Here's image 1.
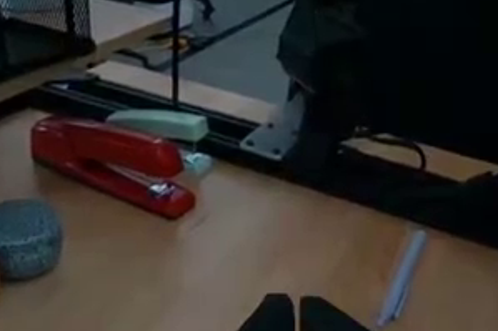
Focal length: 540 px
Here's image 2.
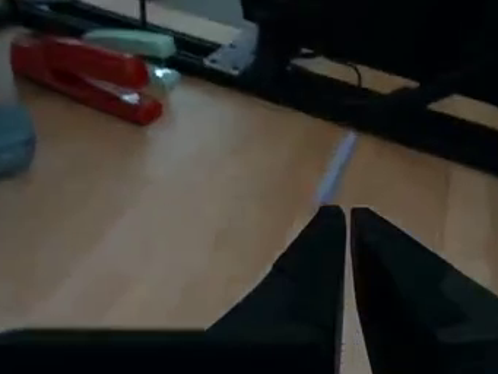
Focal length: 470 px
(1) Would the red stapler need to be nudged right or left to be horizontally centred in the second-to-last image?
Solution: right
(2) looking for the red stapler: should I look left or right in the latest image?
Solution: left
